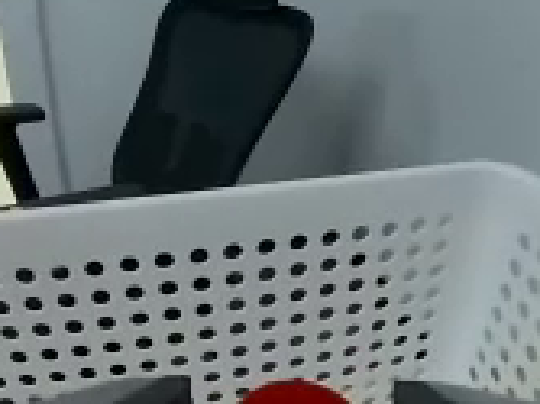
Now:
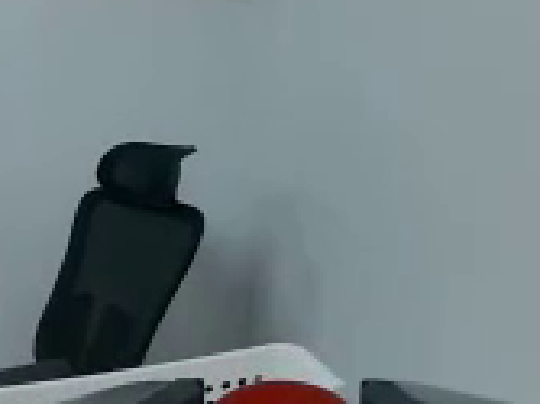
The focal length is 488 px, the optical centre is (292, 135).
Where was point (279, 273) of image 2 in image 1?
[387, 98]
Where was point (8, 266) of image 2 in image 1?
[84, 80]
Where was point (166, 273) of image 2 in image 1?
[264, 87]
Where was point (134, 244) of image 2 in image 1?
[226, 56]
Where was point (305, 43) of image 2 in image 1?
out of view
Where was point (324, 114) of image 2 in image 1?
out of view
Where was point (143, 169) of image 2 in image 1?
out of view
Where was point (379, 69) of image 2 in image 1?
out of view
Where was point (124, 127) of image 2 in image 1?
out of view
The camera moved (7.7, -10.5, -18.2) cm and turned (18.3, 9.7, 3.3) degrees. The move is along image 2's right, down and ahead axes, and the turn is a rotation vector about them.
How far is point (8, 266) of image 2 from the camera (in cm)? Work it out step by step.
Same point in image 1: (84, 80)
Lens distortion: too large to triangulate
Depth by eye ~ 139.2 cm
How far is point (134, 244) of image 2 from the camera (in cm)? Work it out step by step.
Same point in image 1: (226, 56)
Lens distortion: too large to triangulate
Depth by eye ~ 116.3 cm
